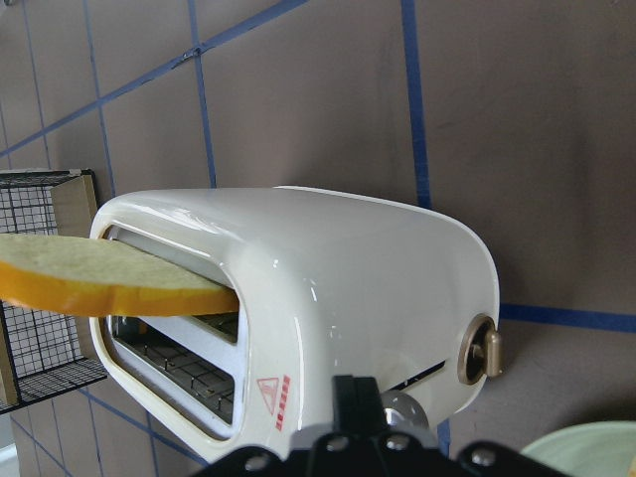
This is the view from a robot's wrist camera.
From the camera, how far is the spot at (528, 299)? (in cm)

That's 27.7 centimetres.

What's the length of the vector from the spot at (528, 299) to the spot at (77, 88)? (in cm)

It's about 67.7 centimetres.

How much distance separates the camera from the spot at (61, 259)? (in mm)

200 millimetres or so.

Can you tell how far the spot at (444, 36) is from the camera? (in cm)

The depth is 28.8 centimetres.

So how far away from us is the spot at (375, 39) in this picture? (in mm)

The depth is 322 millimetres.

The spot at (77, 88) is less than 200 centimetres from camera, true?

Yes.

